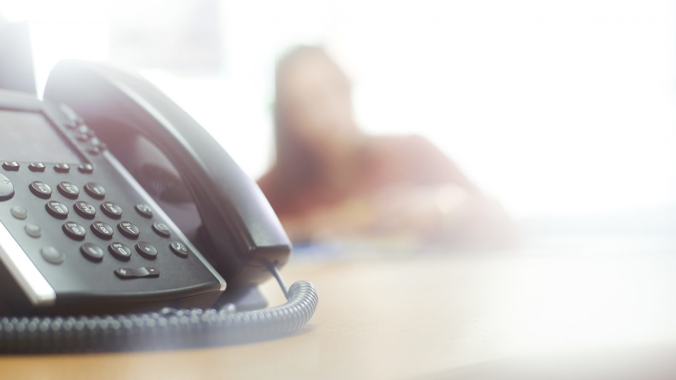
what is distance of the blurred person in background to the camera 229.1 cm
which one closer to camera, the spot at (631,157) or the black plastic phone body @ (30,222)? the black plastic phone body @ (30,222)
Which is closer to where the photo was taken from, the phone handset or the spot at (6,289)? the spot at (6,289)
